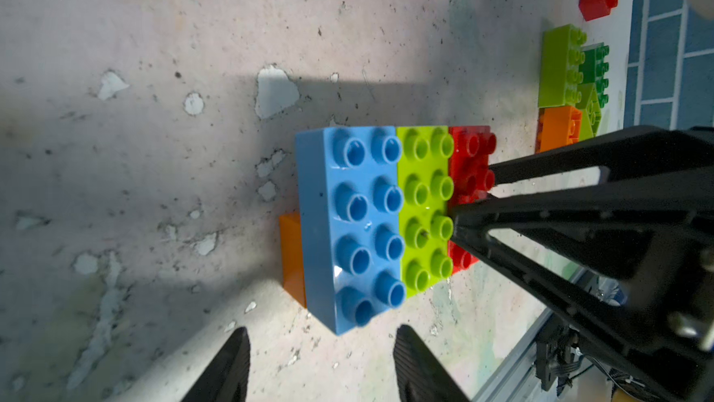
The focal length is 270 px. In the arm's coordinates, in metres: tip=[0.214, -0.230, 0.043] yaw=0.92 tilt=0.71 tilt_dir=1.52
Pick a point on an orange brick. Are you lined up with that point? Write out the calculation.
Orange brick: pixel (289, 221)
Where the gripper would land if lowered vertically: (312, 320)
Offset right in the picture ≈ 0.000 m
Offset up in the picture ≈ 0.031 m
Picture right, in the arm's axes = (cos(yaw), sin(yaw)) = (cos(0.92), sin(0.92)) = (0.606, 0.796)
Picture up, in the arm's axes = (-sin(yaw), cos(yaw)) = (-0.796, 0.606)
Move = offset right · picture right + offset up · picture up = 0.000 · (0.606, 0.796) + 0.031 · (-0.796, 0.606) = (-0.025, 0.019) m
Target = tip + move = (0.214, -0.230) + (-0.025, 0.019) = (0.189, -0.211) m
Distance to move = √((-0.025)² + 0.019²) = 0.031 m
Lined up (within 0.02 m)? 0.031 ≥ 0.02, so no
